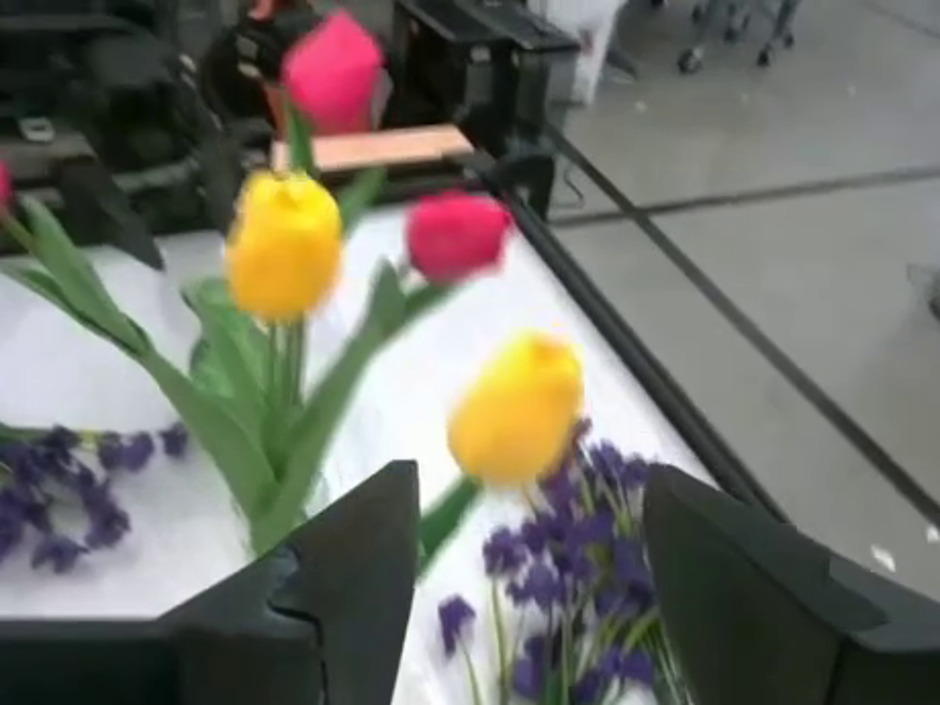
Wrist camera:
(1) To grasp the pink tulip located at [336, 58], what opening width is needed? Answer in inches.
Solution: That'd be about 1.8 inches.
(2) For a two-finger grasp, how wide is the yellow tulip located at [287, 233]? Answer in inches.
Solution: I'd estimate 1.3 inches.
